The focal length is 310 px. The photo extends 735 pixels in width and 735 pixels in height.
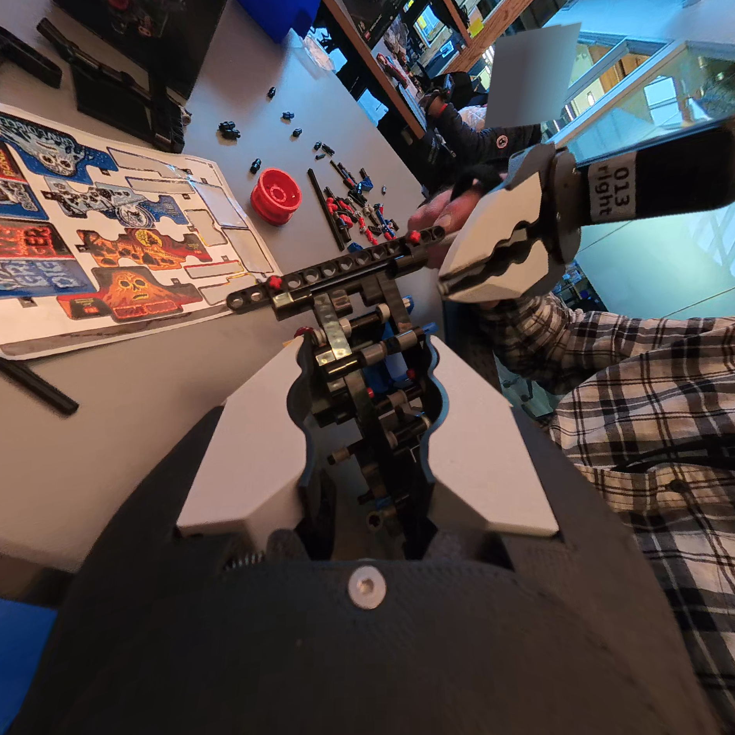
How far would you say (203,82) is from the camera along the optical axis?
0.247 meters

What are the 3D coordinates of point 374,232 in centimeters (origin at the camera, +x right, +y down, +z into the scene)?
(0.8, -15.4, 35.6)

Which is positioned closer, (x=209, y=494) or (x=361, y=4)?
(x=209, y=494)

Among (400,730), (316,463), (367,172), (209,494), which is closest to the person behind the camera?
(400,730)

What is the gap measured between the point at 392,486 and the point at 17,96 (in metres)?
0.240

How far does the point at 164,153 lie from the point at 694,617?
1.517 feet

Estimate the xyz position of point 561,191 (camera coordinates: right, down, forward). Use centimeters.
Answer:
(12.9, -11.6, 20.7)

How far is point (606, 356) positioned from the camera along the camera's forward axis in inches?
14.97

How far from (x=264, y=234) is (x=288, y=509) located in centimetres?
20.5

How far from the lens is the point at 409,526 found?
0.455 feet

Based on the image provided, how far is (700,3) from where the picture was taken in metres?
2.870

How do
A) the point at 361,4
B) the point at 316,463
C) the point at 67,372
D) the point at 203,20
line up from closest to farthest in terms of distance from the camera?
1. the point at 67,372
2. the point at 316,463
3. the point at 203,20
4. the point at 361,4

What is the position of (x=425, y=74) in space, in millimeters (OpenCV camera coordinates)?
(452, -2279, 2448)

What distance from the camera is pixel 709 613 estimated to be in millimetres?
214

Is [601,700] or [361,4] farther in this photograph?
[361,4]

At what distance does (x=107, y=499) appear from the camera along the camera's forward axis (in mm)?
104

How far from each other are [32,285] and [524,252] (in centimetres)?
23.8

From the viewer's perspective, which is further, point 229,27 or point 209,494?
point 229,27

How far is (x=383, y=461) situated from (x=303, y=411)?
0.048m

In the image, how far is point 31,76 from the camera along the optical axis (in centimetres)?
14.9

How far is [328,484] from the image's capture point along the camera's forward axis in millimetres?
168

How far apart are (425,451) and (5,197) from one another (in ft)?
0.574

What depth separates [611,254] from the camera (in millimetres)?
2430
